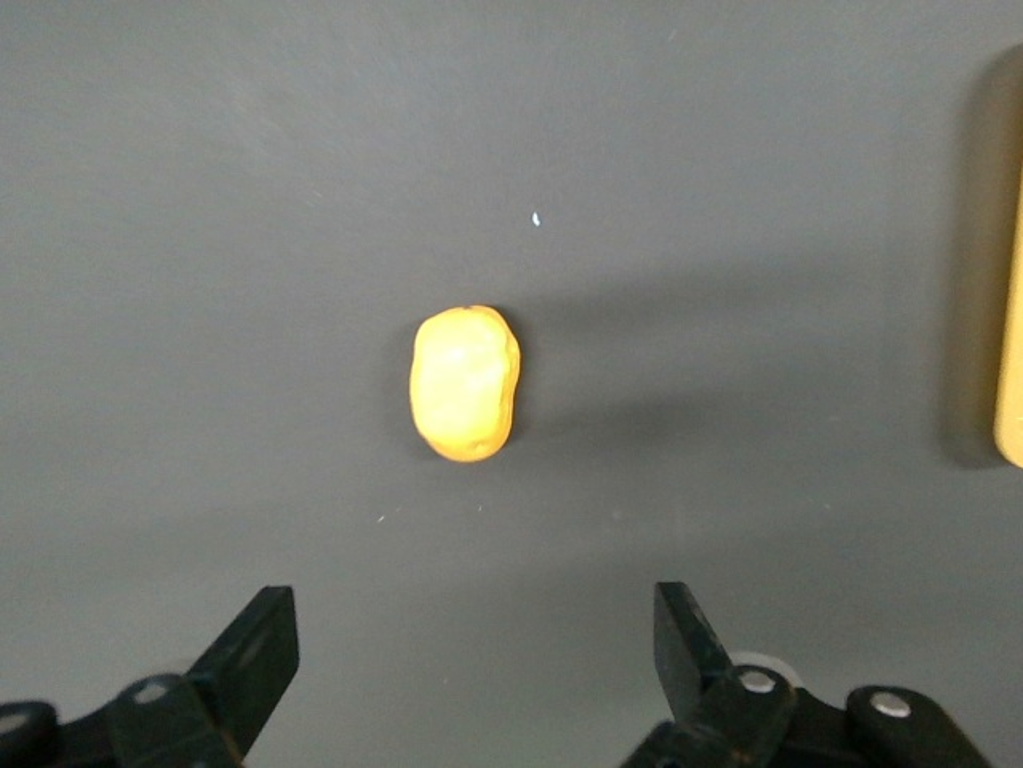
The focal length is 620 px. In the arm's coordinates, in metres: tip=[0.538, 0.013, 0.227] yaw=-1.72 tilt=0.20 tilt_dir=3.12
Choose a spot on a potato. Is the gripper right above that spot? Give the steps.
Potato: at (467, 386)
Going straight down, the gripper lands at: (488, 405)
Error right in the image ≈ -0.011 m
Error up in the image ≈ 0.012 m
Image right, in the arm's axes = (cos(yaw), sin(yaw)) = (cos(-1.72), sin(-1.72)) = (-0.149, -0.989)
Image up, in the arm's axes = (-sin(yaw), cos(yaw)) = (0.989, -0.149)
Move = error right · image right + error up · image up = -0.011 · (-0.149, -0.989) + 0.012 · (0.989, -0.149) = (0.014, 0.009) m
Goal = tip + move = (0.538, 0.013) + (0.014, 0.009) = (0.552, 0.022) m
Distance to move = √(0.014² + 0.009²) = 0.017 m
Lined up (within 0.02 m)? 0.017 < 0.02, so yes
